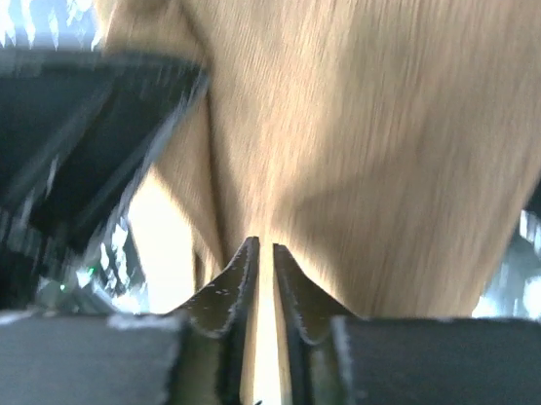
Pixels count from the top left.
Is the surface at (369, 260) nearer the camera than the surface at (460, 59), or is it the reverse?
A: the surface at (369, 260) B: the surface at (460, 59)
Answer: B
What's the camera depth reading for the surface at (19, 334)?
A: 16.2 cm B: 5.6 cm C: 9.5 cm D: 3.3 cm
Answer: D
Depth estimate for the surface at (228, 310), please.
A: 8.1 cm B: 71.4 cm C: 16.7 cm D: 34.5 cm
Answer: A
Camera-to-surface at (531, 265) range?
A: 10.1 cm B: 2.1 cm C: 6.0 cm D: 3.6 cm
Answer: A
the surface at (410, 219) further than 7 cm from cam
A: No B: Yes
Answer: B
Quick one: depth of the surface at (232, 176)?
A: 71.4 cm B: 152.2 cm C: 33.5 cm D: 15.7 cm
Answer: D
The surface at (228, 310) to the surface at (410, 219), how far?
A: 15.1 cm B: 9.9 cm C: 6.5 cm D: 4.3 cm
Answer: C
